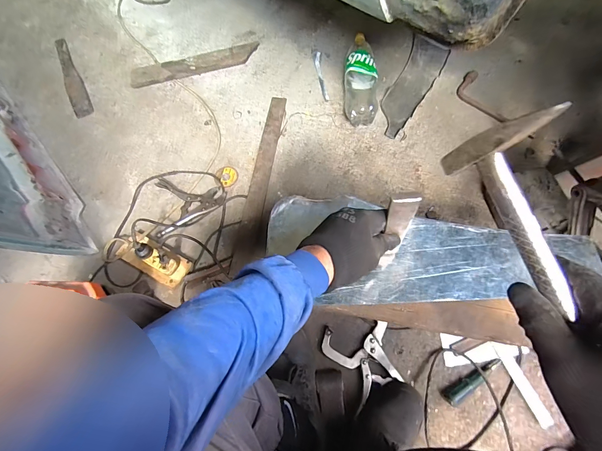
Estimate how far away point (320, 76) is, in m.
1.007
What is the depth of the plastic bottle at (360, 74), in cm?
95.1
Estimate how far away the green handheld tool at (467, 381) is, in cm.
67.1
